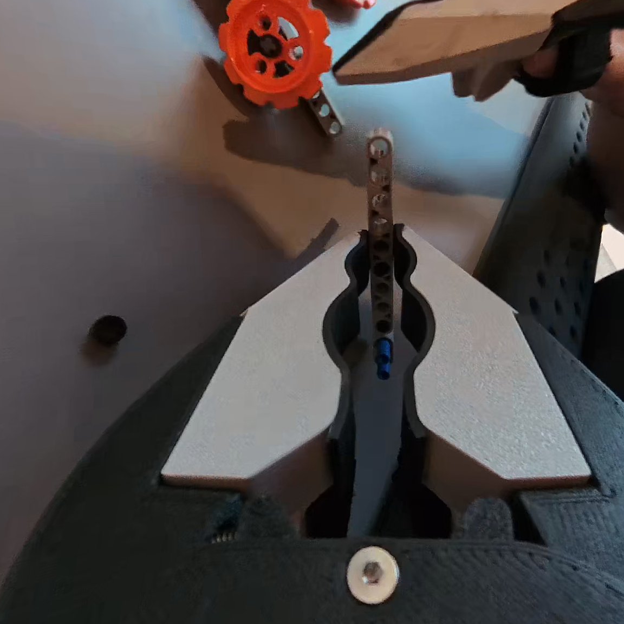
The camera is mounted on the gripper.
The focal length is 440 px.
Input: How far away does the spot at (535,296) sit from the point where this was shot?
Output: About 23 centimeters.
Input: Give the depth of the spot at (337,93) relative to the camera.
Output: About 19 centimeters.
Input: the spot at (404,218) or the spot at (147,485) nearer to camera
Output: The spot at (147,485).
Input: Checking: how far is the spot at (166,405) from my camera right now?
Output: About 8 centimeters.
